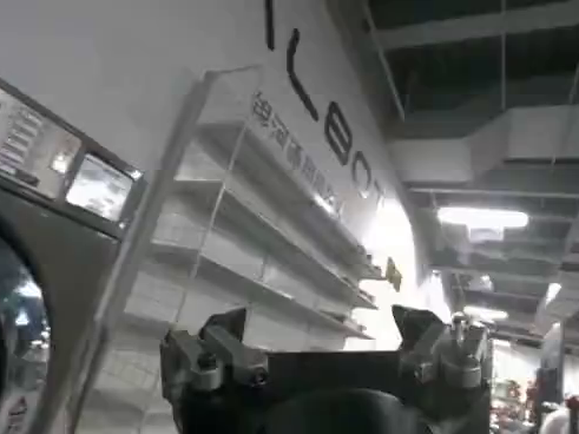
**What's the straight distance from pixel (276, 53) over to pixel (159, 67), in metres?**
1.271 metres.

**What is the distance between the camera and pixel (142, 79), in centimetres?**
203.2 centimetres.

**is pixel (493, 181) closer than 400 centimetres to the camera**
No.

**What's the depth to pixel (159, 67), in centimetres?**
212.9 centimetres.

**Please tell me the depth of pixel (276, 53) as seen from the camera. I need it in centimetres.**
313.6 centimetres.

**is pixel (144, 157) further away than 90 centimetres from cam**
Yes.

